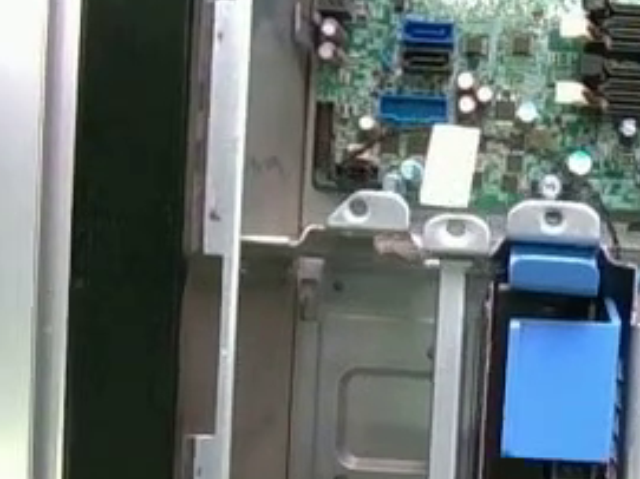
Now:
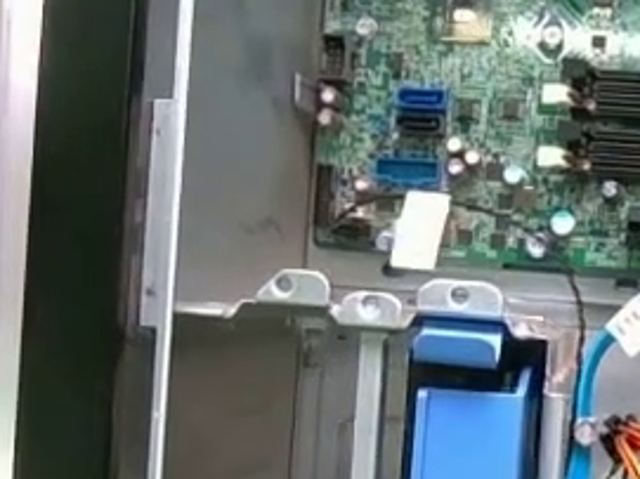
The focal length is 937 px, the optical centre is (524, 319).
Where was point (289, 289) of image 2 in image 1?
[363, 213]
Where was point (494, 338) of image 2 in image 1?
[591, 263]
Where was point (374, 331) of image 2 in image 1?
[458, 258]
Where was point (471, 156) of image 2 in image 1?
[483, 93]
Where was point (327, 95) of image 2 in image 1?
[328, 28]
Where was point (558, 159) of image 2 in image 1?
[578, 95]
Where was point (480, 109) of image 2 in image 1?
[489, 45]
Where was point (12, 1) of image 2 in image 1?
out of view
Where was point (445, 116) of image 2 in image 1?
[453, 51]
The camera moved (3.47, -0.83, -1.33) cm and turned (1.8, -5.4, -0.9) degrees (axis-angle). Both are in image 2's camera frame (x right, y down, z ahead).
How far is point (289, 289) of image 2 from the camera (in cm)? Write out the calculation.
Same point in image 1: (363, 213)
Lens distortion: small
With the camera's turn undone = (363, 213) rotated by (-1.8, 5.4, 0.9) degrees = (455, 242)
Disparity in x = 455 - 289 = 166 px
Pixels from centre = 455 - 524 = -69 px
Depth = (focal length · move right - pixels from centre · move ahead) / disparity = (937 · 3.47 - (-69) · (-1.33)) / 166 = (3251.39 - 91.77) / 166 = 3159.62 / 166 = 19.0 cm
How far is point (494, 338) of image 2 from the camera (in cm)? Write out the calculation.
Same point in image 1: (591, 263)
Lens distortion: small
With the camera's turn undone = (591, 263) rotated by (-1.8, 5.4, 0.9) degrees = (681, 294)
Disparity in x = 681 - 494 = 187 px
Pixels from centre = 681 - 524 = 157 px
Depth = (focal length · move right - pixels from centre · move ahead) / disparity = (937 · 3.47 - 157 · (-1.33)) / 187 = (3251.39 - (-208.81)) / 187 = 3460.2 / 187 = 18.5 cm
